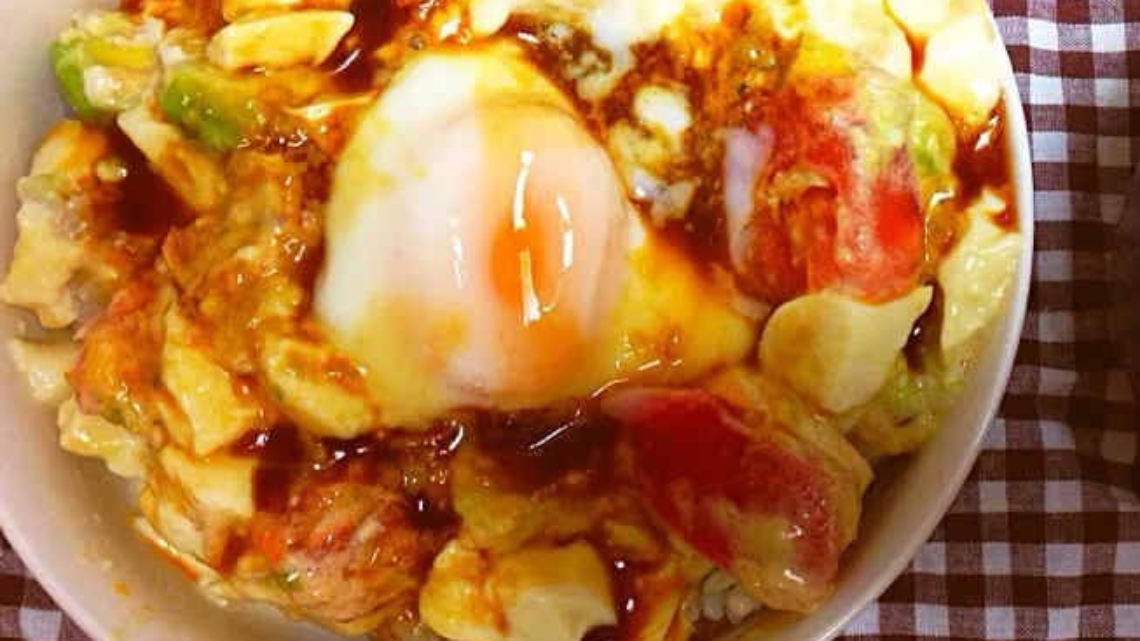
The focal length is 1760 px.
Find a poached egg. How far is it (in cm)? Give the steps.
Position in the image: (503, 254)
Opposite edges: (343, 152), (699, 376)
Apparent size = √((699 − 343)² + (376 − 152)²) = 421 px
Real size ≈ 6.3 cm
Distance from the camera = focal length × real size / apparent size = 1760 × 6.3 / 421 = 26.3 cm
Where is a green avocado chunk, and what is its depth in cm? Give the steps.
Position in the image: (210, 105)
Opposite edges: (166, 82), (254, 124)
Apparent size = √((254 − 166)² + (124 − 82)²) = 98 px
Real size ≈ 1.5 cm
Distance from the camera = focal length × real size / apparent size = 1760 × 1.5 / 98 = 26.9 cm
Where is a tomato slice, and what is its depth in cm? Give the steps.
Position in the image: (748, 482)
Opposite edges: (615, 392), (838, 563)
Apparent size = √((838 − 615)² + (563 − 392)²) = 281 px
Real size ≈ 4.2 cm
Distance from the camera = focal length × real size / apparent size = 1760 × 4.2 / 281 = 26.3 cm
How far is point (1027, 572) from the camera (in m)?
0.316
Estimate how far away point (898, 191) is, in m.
0.264
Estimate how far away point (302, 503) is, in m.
0.263
